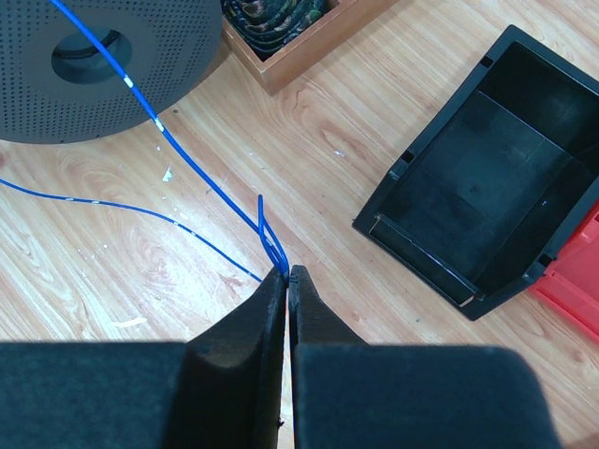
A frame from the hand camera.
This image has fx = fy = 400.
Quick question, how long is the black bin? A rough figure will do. around 182 mm
